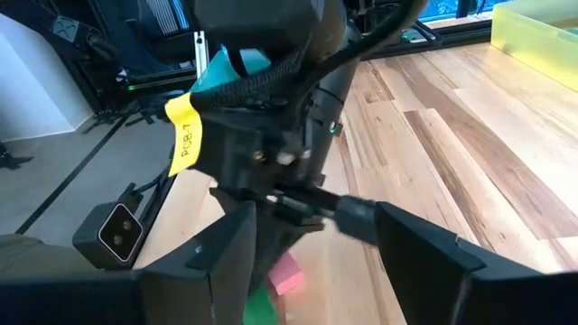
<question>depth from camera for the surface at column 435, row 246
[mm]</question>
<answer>70 mm</answer>
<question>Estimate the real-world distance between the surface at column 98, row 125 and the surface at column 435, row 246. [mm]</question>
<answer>3351 mm</answer>
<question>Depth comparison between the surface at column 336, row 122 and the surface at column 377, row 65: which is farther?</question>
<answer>the surface at column 377, row 65</answer>
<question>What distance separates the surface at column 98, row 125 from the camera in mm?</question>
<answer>2791 mm</answer>
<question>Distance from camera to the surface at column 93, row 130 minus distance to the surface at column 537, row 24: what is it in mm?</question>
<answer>2284 mm</answer>
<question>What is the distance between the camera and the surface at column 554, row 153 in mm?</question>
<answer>309 mm</answer>
